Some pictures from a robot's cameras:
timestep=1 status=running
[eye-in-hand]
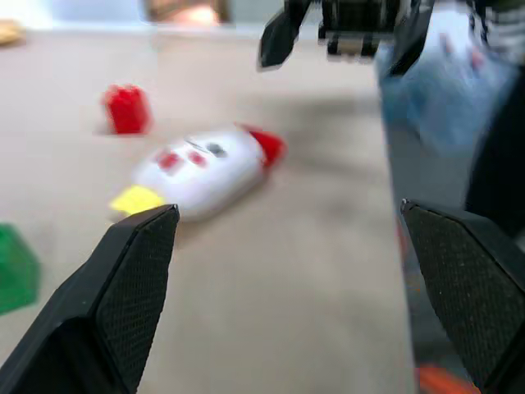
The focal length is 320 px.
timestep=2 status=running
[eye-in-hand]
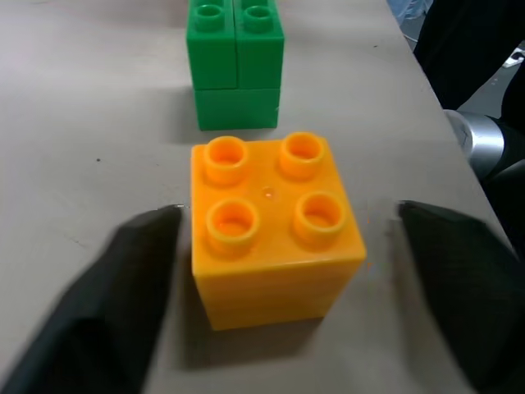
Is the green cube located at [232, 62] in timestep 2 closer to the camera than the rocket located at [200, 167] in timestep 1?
Yep
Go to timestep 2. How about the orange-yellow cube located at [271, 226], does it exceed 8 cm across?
Nope
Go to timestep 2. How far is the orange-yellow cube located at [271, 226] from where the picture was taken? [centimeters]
About 6.7 cm
